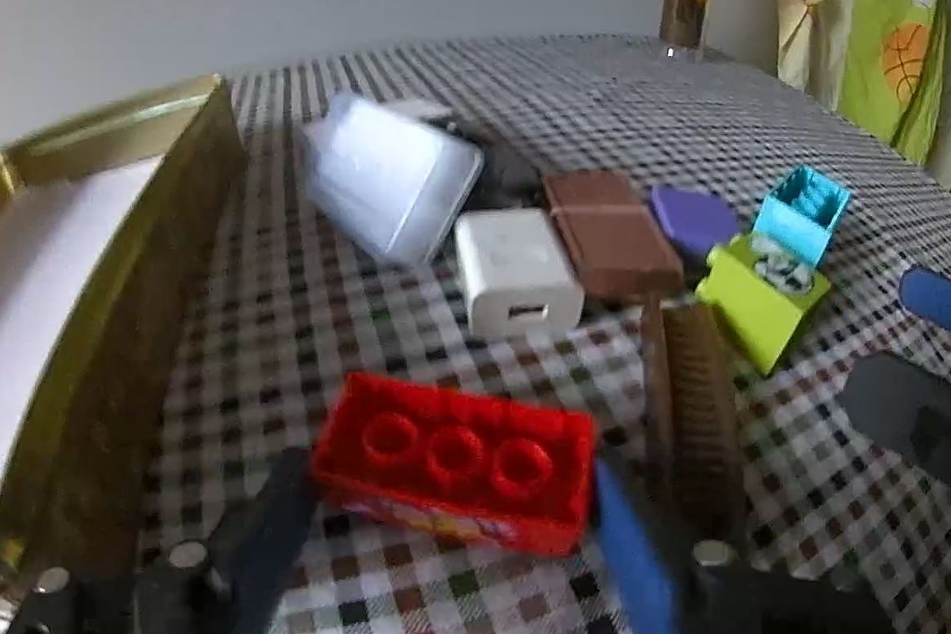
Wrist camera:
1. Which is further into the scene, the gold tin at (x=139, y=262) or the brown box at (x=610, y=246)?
the brown box
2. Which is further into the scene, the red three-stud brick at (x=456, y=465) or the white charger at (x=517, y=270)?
the white charger
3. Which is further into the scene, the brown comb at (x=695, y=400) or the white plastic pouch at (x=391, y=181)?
the white plastic pouch
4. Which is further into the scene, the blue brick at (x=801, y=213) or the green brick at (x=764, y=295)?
the blue brick
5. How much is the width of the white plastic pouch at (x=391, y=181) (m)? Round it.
0.05 metres
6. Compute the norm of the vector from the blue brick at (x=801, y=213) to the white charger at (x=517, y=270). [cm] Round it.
13 centimetres
